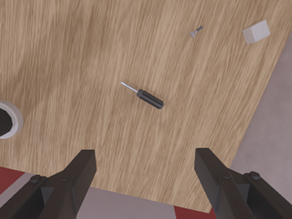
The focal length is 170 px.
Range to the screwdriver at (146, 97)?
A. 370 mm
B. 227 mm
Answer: A
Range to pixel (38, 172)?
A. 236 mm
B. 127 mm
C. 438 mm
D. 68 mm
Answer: C
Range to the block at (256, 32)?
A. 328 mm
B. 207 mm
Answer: A
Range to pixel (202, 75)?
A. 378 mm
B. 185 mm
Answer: A
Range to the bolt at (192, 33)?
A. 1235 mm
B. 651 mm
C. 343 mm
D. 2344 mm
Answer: C
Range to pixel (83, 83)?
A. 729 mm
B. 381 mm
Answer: B
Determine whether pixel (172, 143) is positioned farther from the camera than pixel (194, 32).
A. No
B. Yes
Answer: B
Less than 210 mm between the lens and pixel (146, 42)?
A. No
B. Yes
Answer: A
